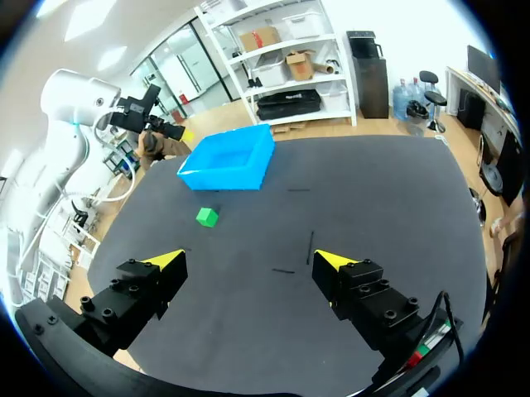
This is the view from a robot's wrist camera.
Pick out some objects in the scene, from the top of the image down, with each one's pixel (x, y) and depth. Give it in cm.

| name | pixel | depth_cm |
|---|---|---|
| cardboard box | [300, 64] | 118.0 |
| white metal shelf | [319, 78] | 124.4 |
| black bag | [277, 105] | 172.8 |
| white metal shelf | [321, 114] | 157.9 |
| blue plastic bin | [239, 159] | 49.2 |
| green cube | [205, 217] | 35.5 |

